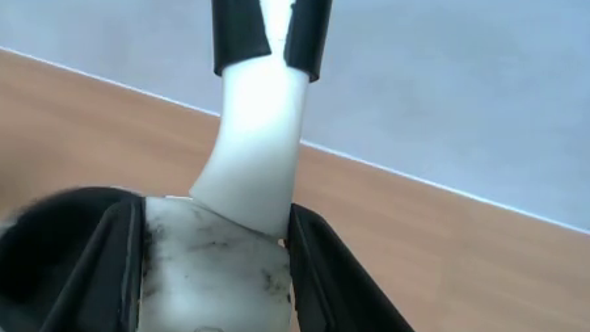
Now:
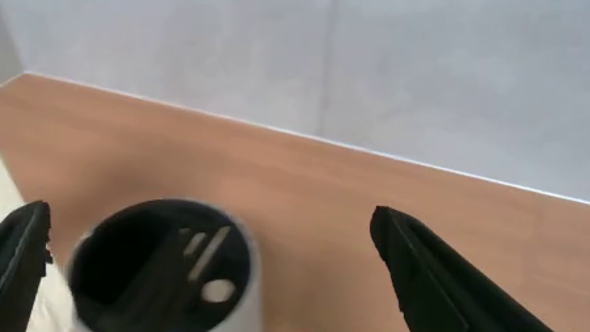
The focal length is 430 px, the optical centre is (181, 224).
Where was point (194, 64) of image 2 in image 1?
[139, 42]
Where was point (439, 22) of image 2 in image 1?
[382, 22]
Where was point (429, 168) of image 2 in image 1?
[364, 165]
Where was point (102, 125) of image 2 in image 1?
[39, 99]
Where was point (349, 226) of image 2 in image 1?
hidden
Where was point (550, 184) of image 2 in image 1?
[470, 187]
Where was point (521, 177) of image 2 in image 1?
[446, 179]
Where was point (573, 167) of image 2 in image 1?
[491, 172]
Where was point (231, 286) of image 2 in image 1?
hidden
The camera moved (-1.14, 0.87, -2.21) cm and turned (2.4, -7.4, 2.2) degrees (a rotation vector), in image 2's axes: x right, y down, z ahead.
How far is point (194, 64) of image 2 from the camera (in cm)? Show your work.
In image 1: (139, 42)
Lens distortion: small
Without the rotation = (139, 42) rotated by (-2.4, 7.4, -2.2) degrees = (188, 64)
Parallax in x = 188 - 194 = -6 px, too small to triangulate
Estimated depth ≈ 80.9 cm
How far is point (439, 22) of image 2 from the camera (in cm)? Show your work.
In image 1: (382, 22)
Lens distortion: small
Without the rotation = (382, 22) rotated by (-2.4, 7.4, -2.2) degrees = (441, 21)
Parallax in x = 441 - 439 = 2 px, too small to triangulate
Estimated depth ≈ 54.4 cm
